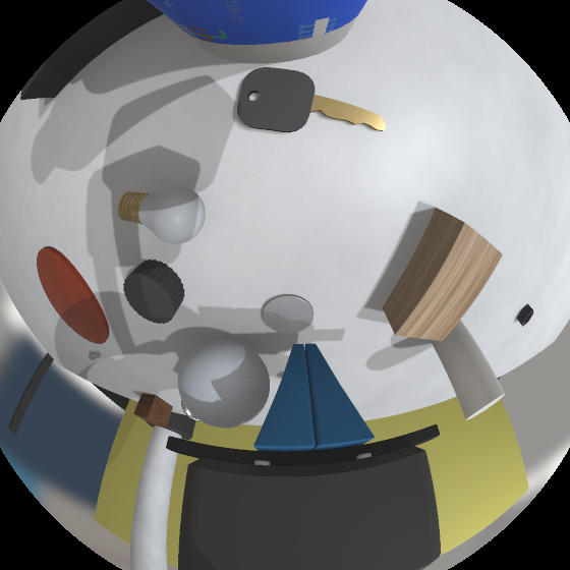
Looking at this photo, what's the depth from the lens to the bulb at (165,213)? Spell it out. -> two inches
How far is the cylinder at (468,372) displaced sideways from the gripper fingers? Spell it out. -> four inches to the right
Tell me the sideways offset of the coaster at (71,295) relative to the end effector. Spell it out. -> seven inches to the left
